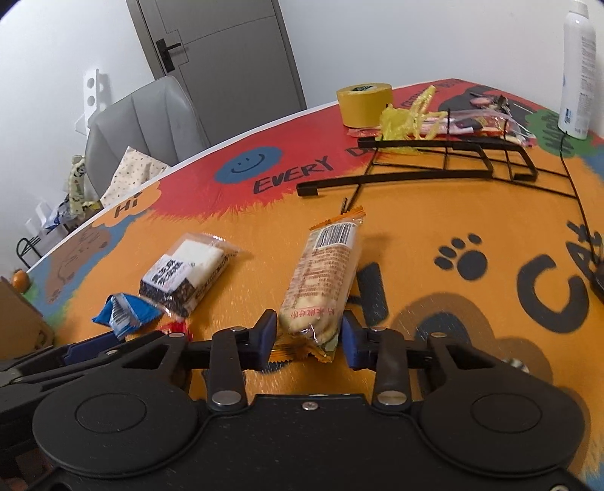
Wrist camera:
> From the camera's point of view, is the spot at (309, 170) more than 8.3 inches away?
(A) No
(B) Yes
B
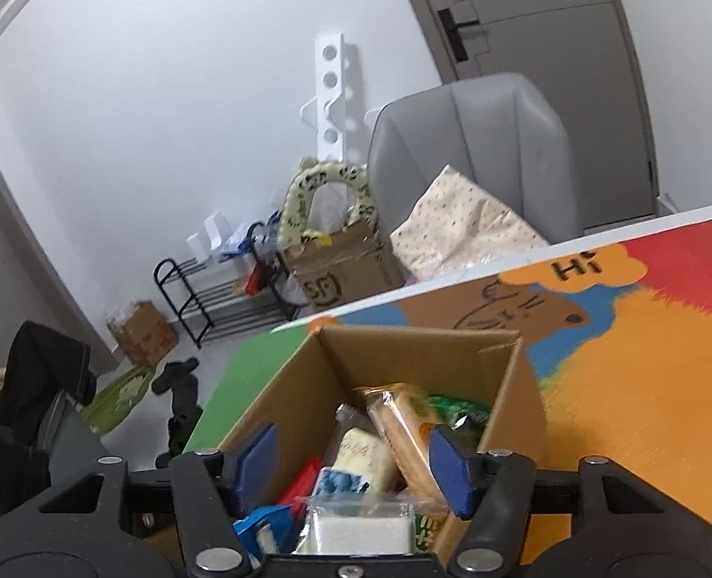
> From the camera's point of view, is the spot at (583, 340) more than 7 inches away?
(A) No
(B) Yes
B
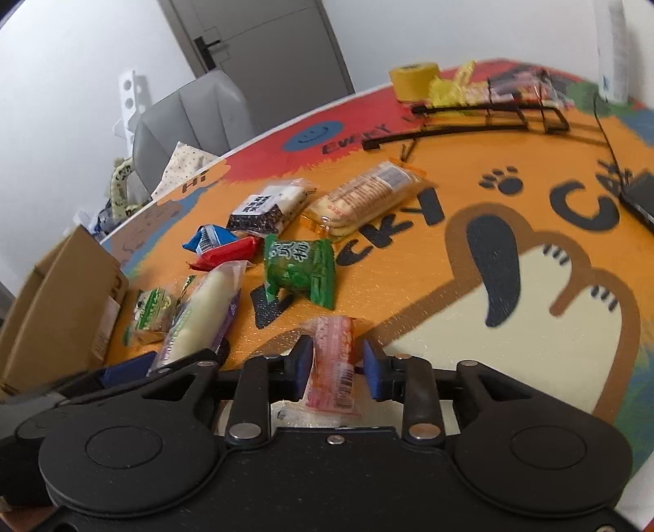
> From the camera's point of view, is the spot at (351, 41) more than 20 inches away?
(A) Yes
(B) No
A
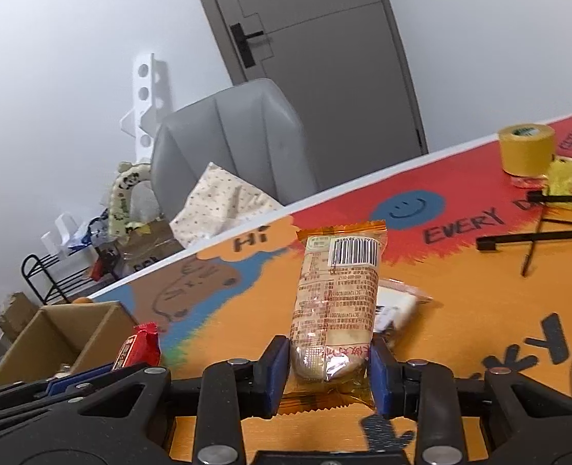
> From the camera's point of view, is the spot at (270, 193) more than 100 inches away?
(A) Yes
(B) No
B
